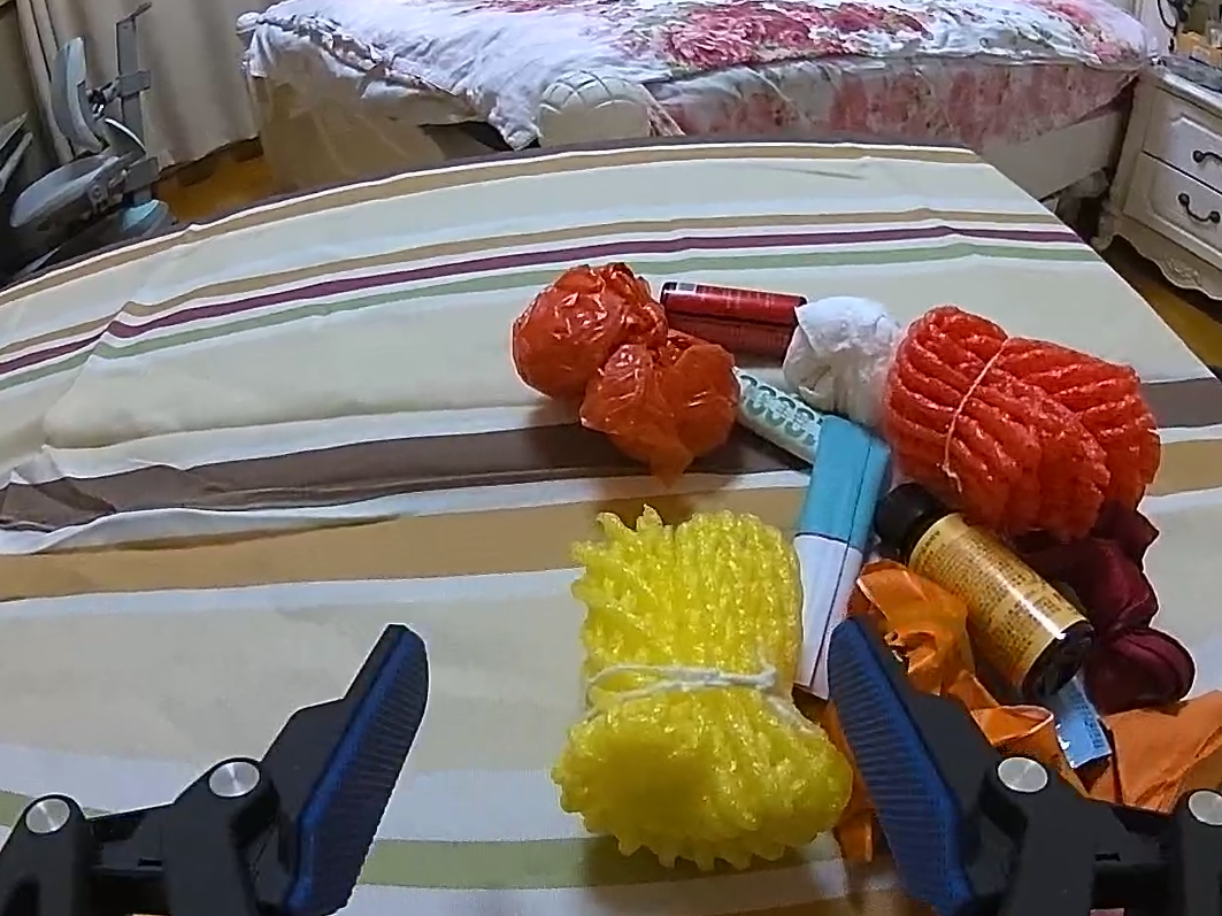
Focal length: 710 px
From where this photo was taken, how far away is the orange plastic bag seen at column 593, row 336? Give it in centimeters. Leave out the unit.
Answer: 20.7
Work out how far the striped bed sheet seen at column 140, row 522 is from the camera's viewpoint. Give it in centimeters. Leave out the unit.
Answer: 21.1
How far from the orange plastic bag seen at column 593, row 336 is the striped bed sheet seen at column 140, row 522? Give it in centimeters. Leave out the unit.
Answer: 17.6
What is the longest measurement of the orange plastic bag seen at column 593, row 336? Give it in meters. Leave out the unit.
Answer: 0.073
